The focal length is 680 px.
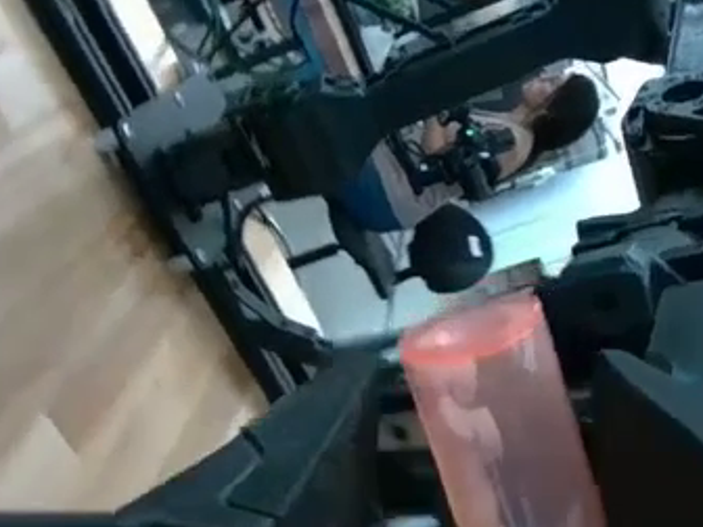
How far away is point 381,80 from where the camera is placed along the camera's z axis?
0.488 metres

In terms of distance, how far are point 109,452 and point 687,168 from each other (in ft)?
1.151

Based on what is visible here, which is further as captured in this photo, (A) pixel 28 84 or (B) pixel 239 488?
(A) pixel 28 84

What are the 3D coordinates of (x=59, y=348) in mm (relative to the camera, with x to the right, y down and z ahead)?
(-164, 48, 408)

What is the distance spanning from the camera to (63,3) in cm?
49.9

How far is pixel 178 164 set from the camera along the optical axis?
534mm

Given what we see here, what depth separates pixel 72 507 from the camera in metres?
0.377

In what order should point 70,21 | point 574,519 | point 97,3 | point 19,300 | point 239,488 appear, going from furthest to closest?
point 97,3
point 70,21
point 19,300
point 574,519
point 239,488

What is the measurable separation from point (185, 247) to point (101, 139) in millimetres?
96

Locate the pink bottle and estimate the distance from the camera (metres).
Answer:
(484,459), 0.098 metres

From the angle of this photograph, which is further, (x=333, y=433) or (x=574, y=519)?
(x=574, y=519)

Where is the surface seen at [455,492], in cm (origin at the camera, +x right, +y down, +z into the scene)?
(1.6, 3.4, 10.0)

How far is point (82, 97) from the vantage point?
0.511m

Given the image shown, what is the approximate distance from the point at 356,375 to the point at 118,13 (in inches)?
22.01

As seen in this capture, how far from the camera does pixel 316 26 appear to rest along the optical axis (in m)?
1.480

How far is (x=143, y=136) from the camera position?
52.2cm

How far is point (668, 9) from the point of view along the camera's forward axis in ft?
1.421

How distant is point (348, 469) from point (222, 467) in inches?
0.74
